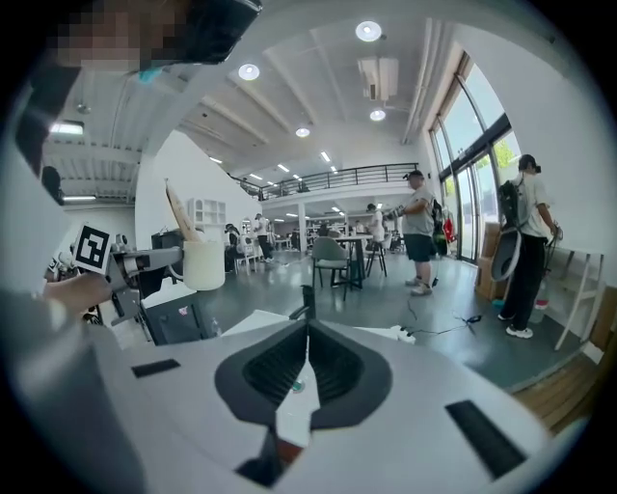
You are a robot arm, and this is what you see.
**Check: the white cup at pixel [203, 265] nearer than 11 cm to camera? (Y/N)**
N

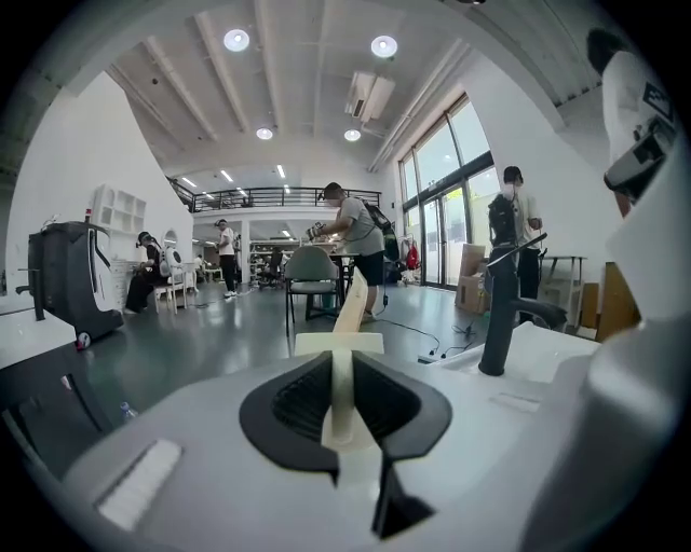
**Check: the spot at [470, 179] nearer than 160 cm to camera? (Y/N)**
N

